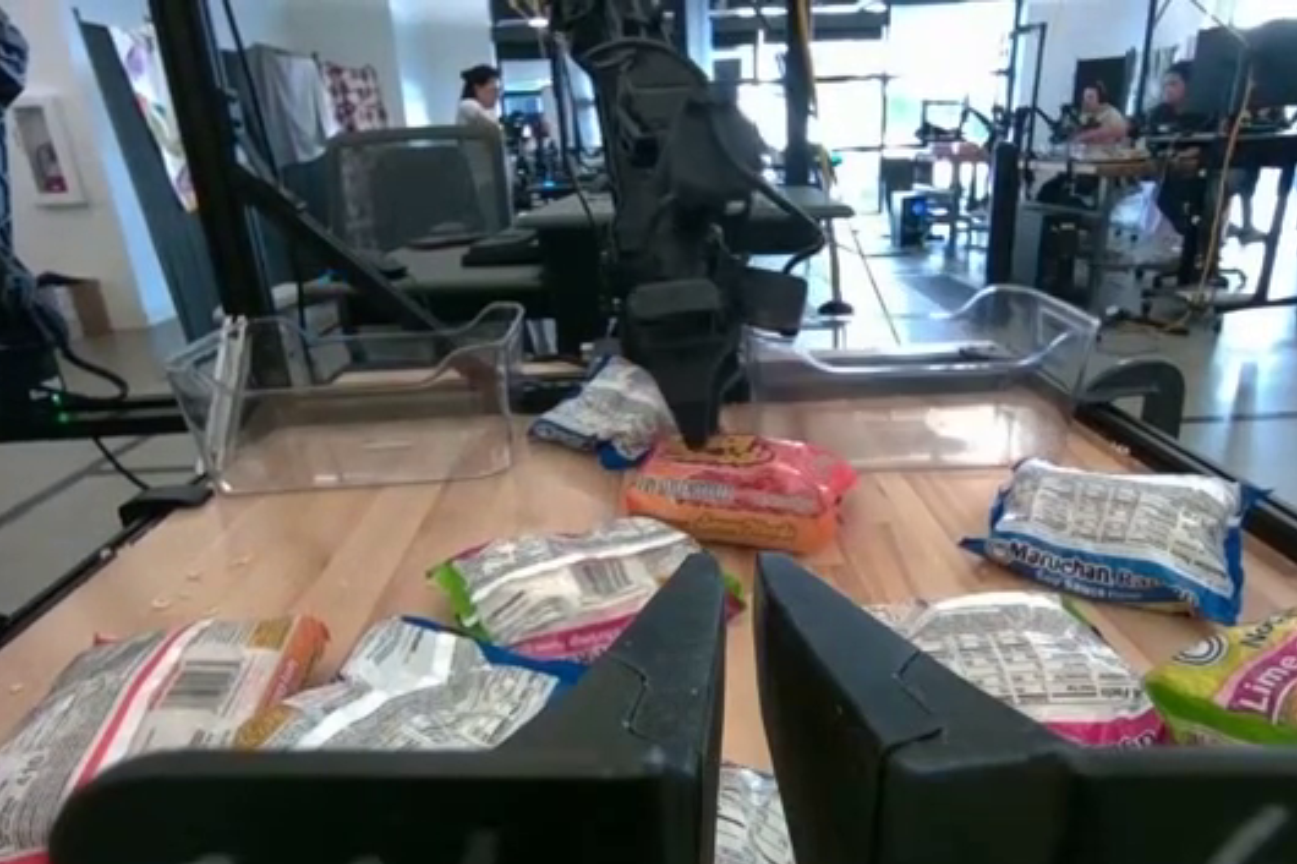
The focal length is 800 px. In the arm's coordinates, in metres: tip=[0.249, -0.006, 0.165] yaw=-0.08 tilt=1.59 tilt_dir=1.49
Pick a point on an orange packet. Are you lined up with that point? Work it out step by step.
Orange packet: pixel (737, 493)
Spot straight below the gripper: below the picture
Error right in the picture ≈ 0.027 m
Error up in the picture ≈ 0.358 m
Picture right, in the arm's axes = (cos(yaw), sin(yaw)) = (cos(-0.08), sin(-0.08)) = (0.997, -0.080)
Picture up, in the arm's axes = (-sin(yaw), cos(yaw)) = (0.080, 0.997)
Move = error right × picture right + error up × picture up = 0.027 × (0.997, -0.080) + 0.358 × (0.080, 0.997) = (0.056, 0.355) m
Goal = tip + move = (0.249, -0.006) + (0.056, 0.355) = (0.305, 0.349) m
Length of the move = √(0.056² + 0.355²) = 0.359 m
Lined up (within 0.02 m)? 0.359 ≥ 0.02, so no
